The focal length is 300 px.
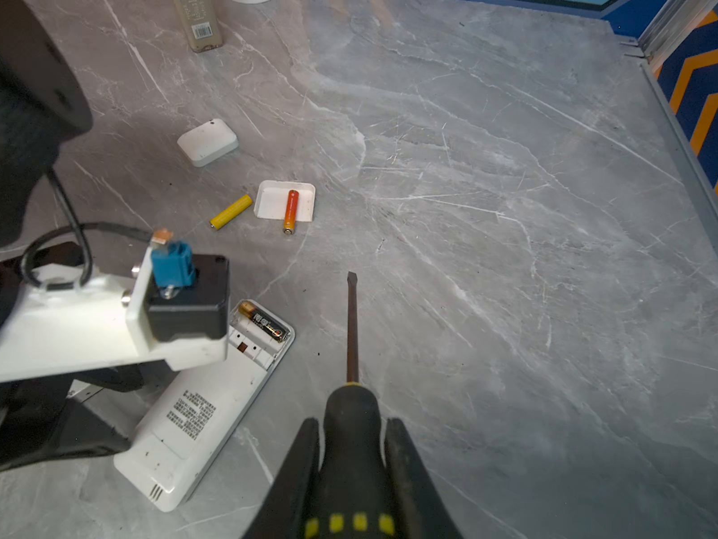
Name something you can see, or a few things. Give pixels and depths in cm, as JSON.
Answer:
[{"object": "black-and-yellow screwdriver", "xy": [352, 326], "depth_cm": 14.8}, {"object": "white remote control", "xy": [206, 409], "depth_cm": 21.3}, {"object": "white cover", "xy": [273, 198], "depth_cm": 30.0}]

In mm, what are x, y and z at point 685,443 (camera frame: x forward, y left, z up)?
(240, -248, -123)

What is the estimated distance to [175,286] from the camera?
0.415 ft

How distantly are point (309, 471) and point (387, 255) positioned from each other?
0.22 meters

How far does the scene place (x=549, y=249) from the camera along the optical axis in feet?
0.99

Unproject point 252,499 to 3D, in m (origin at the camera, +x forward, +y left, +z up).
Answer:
(0.204, 0.072, -0.144)

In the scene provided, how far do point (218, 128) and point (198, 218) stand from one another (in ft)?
0.33

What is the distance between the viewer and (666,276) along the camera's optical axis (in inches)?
11.83

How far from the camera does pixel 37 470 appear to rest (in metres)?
0.20

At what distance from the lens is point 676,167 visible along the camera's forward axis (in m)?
0.36

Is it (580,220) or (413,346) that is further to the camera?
(580,220)

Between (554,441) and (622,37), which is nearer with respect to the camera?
(554,441)

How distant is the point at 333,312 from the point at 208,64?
355 millimetres

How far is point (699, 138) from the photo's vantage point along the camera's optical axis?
44.2 cm

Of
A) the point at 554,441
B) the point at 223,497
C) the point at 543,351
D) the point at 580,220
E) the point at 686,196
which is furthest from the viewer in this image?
the point at 686,196

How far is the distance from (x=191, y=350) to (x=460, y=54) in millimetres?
490

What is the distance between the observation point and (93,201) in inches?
11.22

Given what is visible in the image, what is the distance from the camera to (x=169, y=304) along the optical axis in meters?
0.12
